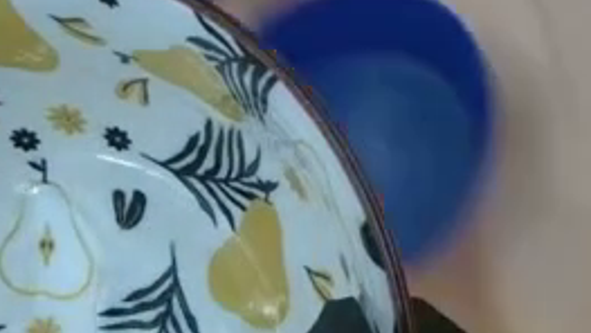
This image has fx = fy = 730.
The camera is separated from the point at 441,160 by 29.3cm.
From the viewpoint of this photo, the point at 158,174 is 13.5cm away.
Comparing the point at 439,57 with the point at 77,120, the nearer to the camera is the point at 77,120.
From where the picture was taken, the point at 549,39 is about 29.1cm away.
The distance between the lens and the point at 578,268 is 26.4cm.
